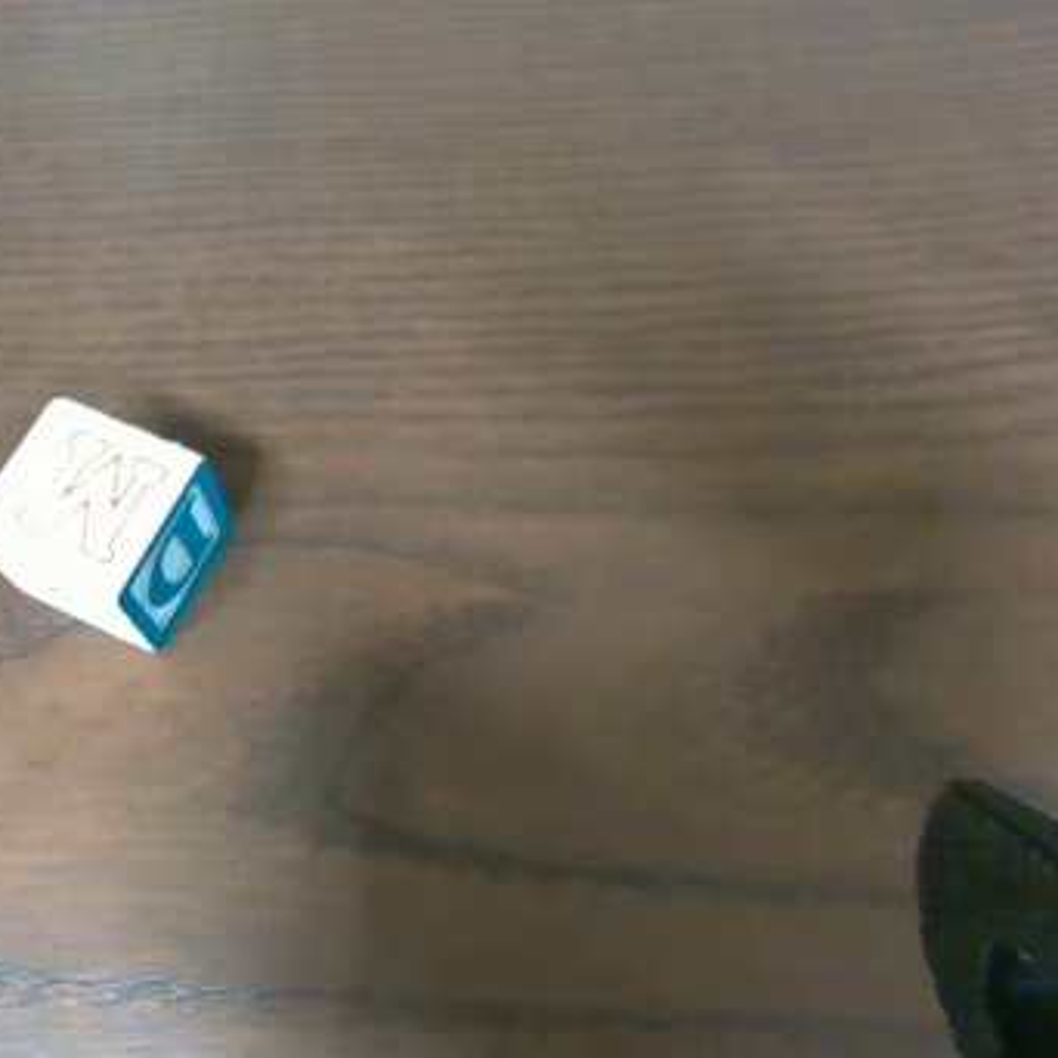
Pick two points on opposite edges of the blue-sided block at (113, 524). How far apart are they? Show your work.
True size ≈ 4.0 cm
Edge pixels: (3, 469), (208, 572)
Size in pixels = √((208 − 3)² + (572 − 469)²) = 229 px
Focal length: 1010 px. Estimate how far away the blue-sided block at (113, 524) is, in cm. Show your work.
Depth = focal length × true size / size in pixels = 1010 × 4.0 / 229 = 17.6 cm
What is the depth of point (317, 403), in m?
0.206
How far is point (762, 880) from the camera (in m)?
0.164
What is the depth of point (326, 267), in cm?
22.1
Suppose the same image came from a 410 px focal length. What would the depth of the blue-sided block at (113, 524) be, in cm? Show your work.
Depth = focal length × true size / size in pixels = 410 × 4.0 / 229 = 7.2 cm
